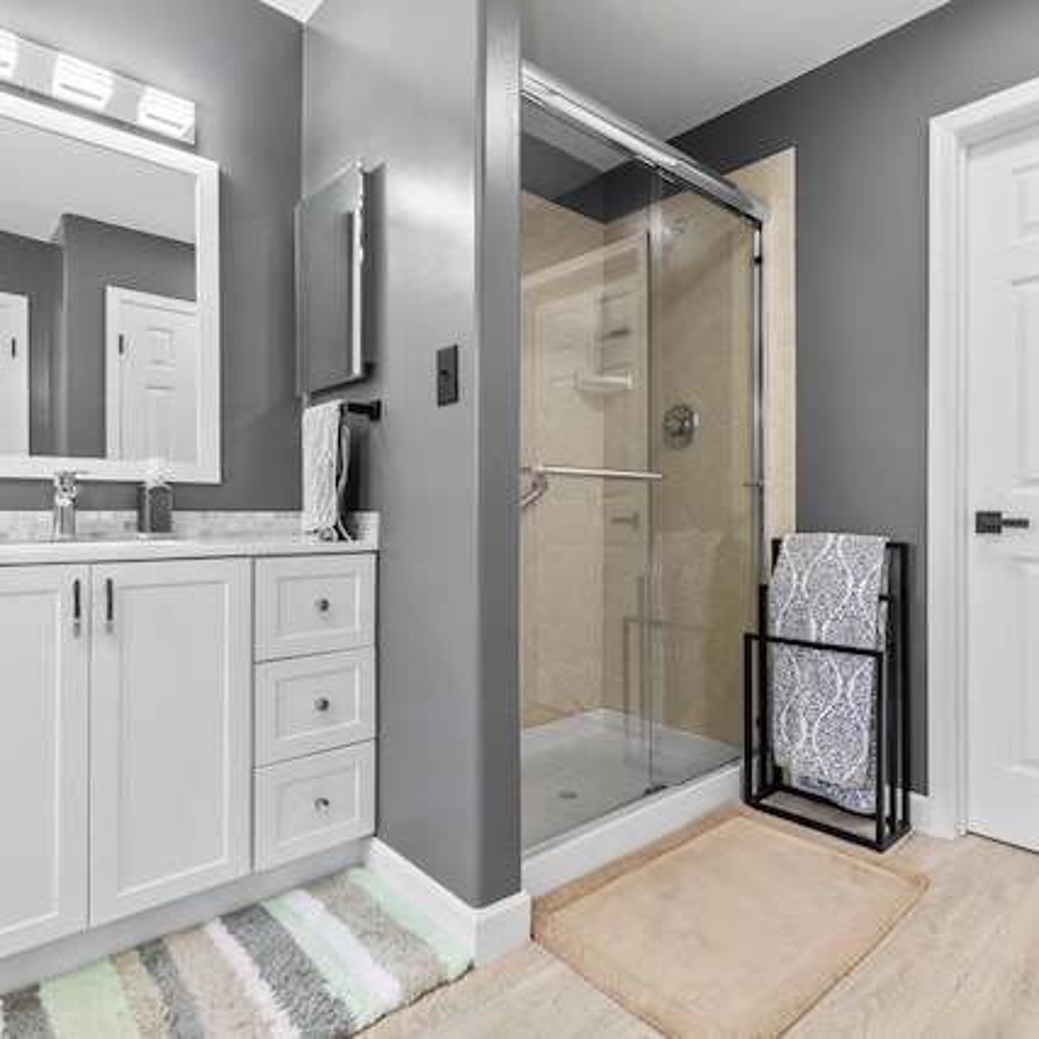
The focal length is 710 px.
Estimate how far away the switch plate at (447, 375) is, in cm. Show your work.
Edge pixels: (447, 346), (447, 406)
Physical span: about 13.5 cm
Apparent span = 406 - 346 = 60 px
Depth = focal length * physical span / apparent span = 710 * 13.5 / 60 = 159.8 cm
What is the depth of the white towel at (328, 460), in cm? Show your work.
Edge pixels: (325, 402), (325, 538)
Physical span: about 36.0 cm
Apparent span = 538 - 402 = 136 px
Depth = focal length * physical span / apparent span = 710 * 36.0 / 136 = 187.9 cm
